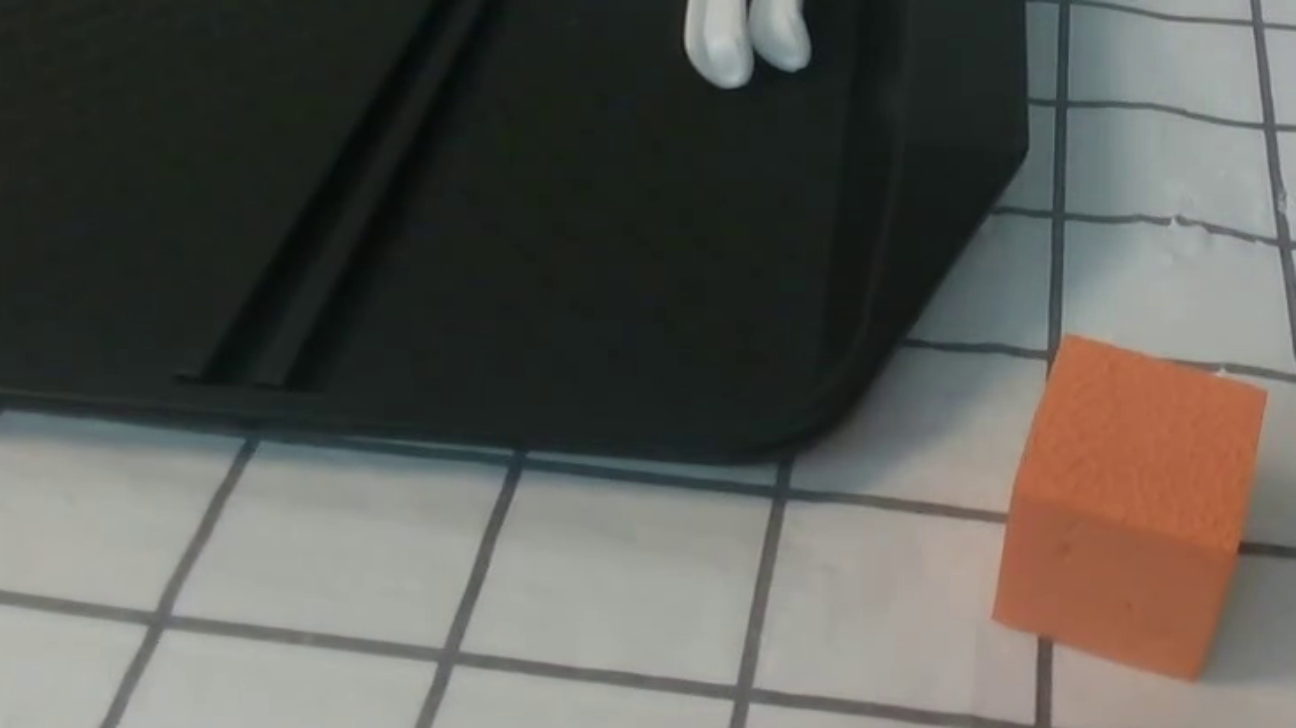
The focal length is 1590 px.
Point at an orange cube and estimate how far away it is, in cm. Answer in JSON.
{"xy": [1134, 503], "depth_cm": 23.6}
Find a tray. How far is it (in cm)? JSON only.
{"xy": [29, 2], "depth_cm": 37.7}
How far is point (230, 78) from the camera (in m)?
0.358
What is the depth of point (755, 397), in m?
0.295
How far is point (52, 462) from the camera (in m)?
0.282
